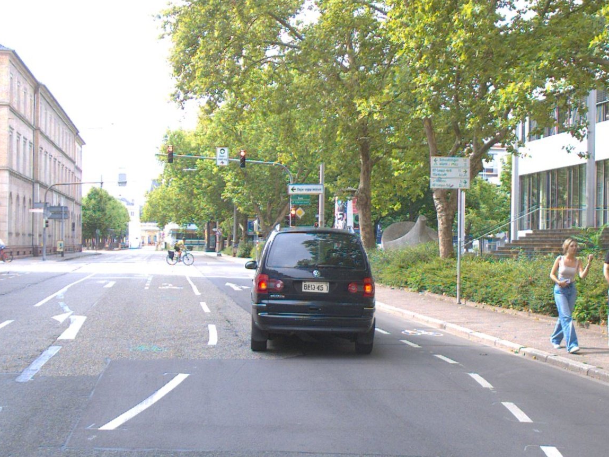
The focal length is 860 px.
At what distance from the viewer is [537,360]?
39.4ft

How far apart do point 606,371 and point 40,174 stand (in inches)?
2710

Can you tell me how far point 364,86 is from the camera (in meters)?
33.2

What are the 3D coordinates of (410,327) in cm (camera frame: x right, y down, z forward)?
(207, 184, 1661)

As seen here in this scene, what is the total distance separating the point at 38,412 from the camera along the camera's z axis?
768 centimetres

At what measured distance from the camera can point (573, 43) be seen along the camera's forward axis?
16560mm

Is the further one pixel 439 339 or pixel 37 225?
pixel 37 225

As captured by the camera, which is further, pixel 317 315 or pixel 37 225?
pixel 37 225

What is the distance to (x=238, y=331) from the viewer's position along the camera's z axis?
1487cm

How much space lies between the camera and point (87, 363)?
414 inches

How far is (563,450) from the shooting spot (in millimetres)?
6570

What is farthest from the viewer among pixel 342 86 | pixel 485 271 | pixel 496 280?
pixel 342 86

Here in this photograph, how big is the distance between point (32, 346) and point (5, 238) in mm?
49479

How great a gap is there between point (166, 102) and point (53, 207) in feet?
145

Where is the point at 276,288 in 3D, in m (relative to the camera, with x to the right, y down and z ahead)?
(-0.36, 0.75, 11.19)

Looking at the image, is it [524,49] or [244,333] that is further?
[524,49]

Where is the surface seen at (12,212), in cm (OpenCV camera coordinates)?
(-2075, -105, 6171)

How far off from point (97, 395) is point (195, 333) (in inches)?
229

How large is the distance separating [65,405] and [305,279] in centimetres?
414

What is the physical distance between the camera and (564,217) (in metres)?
38.5

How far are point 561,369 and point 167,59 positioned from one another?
25.9m

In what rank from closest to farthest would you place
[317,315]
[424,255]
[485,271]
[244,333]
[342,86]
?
[317,315] < [244,333] < [485,271] < [424,255] < [342,86]

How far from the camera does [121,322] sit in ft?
52.4
